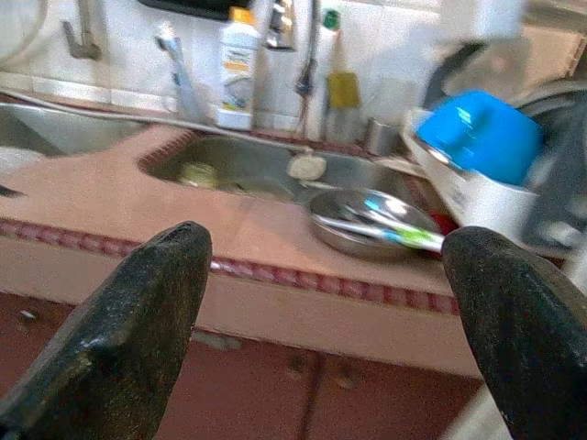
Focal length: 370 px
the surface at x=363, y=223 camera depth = 0.396 metres
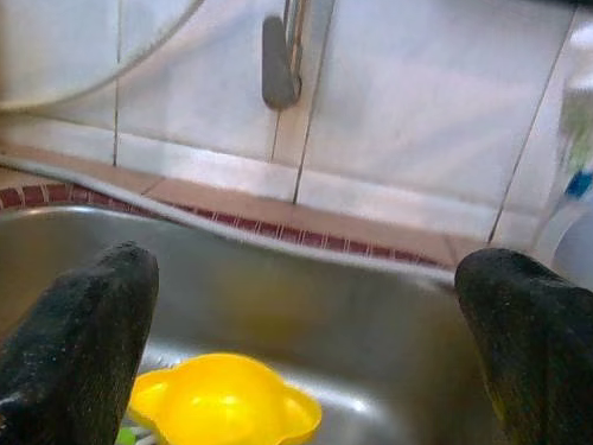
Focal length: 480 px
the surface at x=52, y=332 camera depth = 0.061 metres
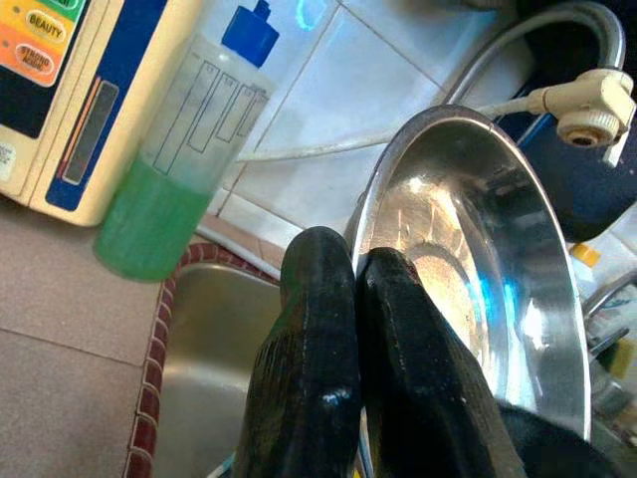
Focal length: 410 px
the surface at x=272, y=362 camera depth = 0.062 metres
